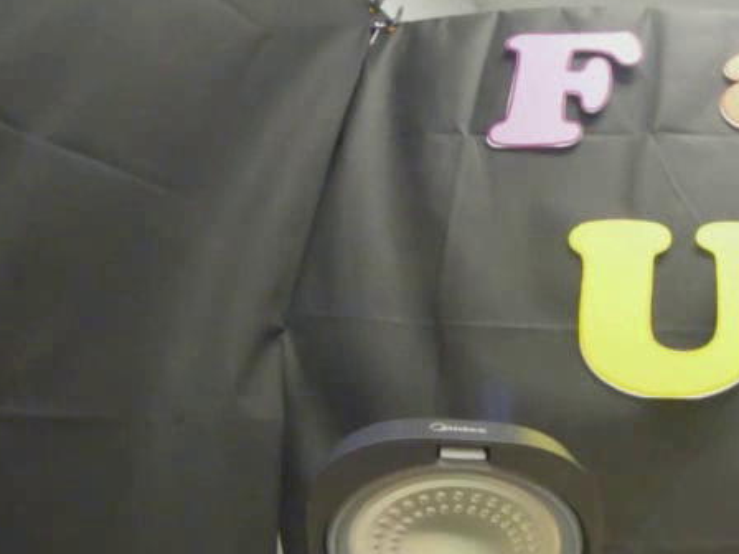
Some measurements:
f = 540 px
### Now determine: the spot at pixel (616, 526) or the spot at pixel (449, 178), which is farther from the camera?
spot at pixel (449, 178)

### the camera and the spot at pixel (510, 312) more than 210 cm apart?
no

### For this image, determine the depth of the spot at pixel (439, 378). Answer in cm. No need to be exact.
91

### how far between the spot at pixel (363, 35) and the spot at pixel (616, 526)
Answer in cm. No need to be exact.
144

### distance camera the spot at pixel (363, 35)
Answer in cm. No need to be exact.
135

